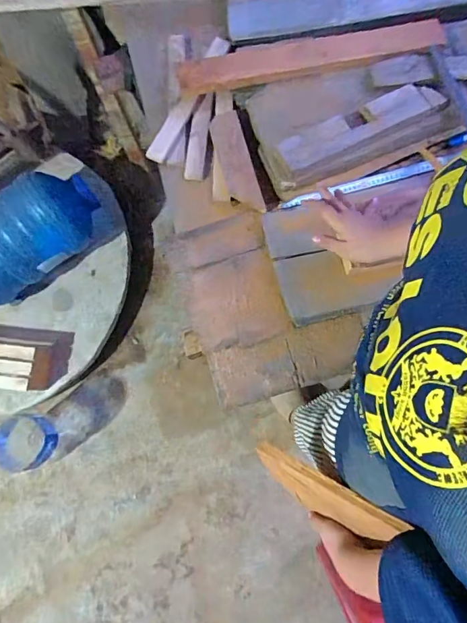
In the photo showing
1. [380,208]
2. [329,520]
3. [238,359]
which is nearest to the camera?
[329,520]

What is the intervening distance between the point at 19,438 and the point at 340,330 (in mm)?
1005

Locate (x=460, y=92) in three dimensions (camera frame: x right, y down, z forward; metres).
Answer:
(0.453, -0.433, 0.830)

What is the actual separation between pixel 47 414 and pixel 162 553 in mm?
579

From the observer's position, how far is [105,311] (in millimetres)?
1467

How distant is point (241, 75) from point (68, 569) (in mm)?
1470

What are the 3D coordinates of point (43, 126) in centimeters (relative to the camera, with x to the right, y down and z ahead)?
(-63.3, -62.3, 150.6)

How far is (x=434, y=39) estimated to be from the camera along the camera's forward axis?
87.1 centimetres

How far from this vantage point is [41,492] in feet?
4.663

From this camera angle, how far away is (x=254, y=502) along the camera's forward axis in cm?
134.0

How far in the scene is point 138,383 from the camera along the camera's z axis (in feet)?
4.818

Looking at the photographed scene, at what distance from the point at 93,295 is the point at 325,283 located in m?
0.927

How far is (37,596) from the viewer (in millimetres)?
1366

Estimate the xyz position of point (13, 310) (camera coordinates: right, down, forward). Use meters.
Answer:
(-0.712, -0.002, 1.459)

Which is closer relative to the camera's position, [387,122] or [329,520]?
[329,520]

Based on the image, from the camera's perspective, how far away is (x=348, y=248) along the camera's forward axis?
0.626 meters

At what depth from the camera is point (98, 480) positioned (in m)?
1.418

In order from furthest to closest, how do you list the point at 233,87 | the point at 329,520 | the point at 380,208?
the point at 233,87 > the point at 380,208 > the point at 329,520

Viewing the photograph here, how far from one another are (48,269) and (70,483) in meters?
0.687

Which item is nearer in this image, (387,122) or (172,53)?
(387,122)

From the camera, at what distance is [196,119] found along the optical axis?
0.891m

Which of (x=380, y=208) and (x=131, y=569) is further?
(x=131, y=569)

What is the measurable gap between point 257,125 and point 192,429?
974 millimetres
